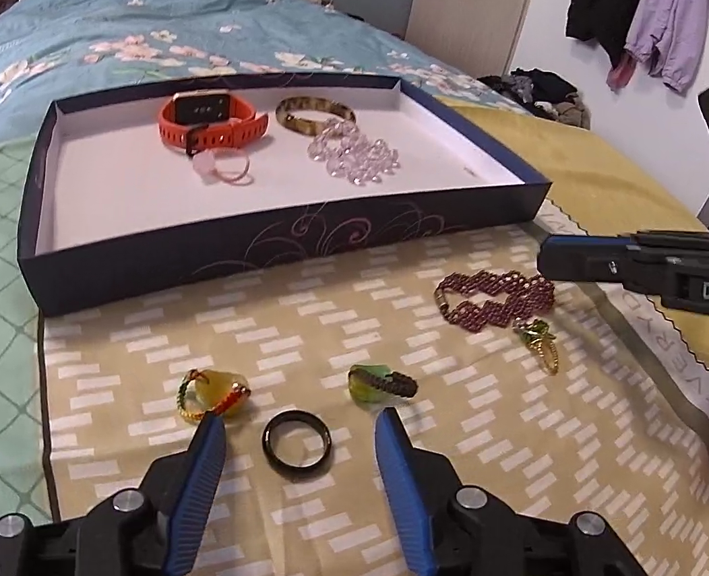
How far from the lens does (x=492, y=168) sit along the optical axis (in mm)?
293

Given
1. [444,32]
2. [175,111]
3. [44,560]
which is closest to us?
[44,560]

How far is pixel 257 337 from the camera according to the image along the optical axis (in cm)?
15.2

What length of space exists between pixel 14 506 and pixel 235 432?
0.08 m

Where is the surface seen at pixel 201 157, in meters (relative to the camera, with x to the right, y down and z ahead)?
(-0.087, -0.078, 0.224)

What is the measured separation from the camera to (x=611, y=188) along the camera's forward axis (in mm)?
381

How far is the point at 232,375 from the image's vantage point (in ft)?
0.43

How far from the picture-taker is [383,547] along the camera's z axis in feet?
0.35

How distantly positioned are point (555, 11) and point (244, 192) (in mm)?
2023

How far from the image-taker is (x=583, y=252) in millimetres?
172

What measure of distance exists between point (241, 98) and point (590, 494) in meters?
0.31

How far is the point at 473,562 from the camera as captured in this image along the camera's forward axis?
0.06 meters

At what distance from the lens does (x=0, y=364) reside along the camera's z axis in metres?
0.11

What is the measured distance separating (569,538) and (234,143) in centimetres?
25.6

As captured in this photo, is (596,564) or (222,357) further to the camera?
(222,357)

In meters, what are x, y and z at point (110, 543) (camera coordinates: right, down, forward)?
(-0.042, 0.045, 0.054)

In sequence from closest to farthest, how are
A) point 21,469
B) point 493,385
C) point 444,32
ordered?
1. point 21,469
2. point 493,385
3. point 444,32

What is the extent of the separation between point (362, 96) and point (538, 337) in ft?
0.86

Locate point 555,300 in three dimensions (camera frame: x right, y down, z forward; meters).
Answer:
(0.113, 0.005, 0.213)

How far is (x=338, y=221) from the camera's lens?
0.18 m

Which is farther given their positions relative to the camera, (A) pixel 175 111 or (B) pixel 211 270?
(A) pixel 175 111

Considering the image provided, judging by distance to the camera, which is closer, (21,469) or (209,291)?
(21,469)

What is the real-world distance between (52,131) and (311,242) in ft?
0.63
